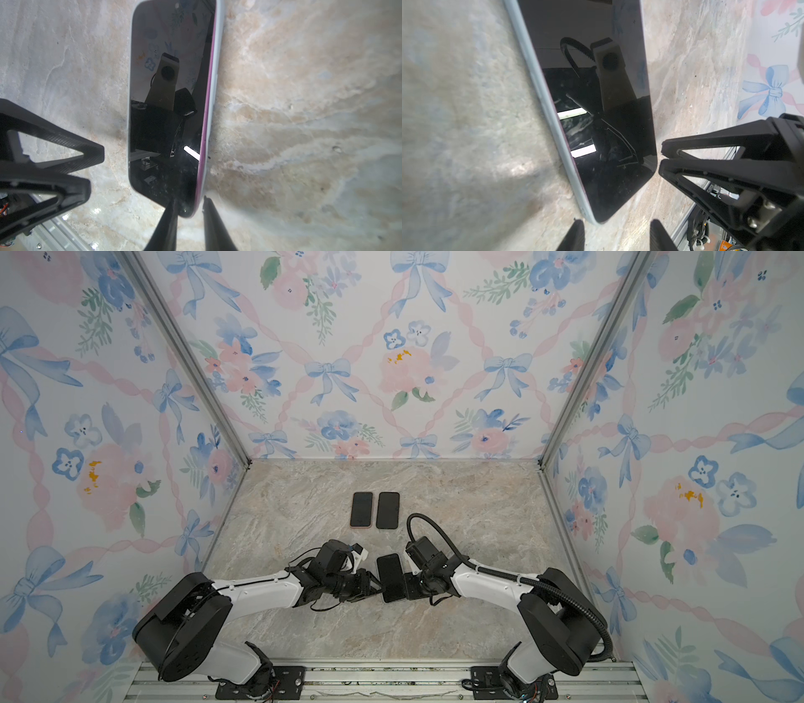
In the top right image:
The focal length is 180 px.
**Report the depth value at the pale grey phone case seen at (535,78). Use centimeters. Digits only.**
9

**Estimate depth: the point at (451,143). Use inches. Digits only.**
3

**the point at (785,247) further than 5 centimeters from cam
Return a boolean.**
true

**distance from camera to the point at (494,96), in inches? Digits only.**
3

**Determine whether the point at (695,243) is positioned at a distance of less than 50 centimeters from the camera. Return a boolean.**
true

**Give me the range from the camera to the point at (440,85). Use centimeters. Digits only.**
7

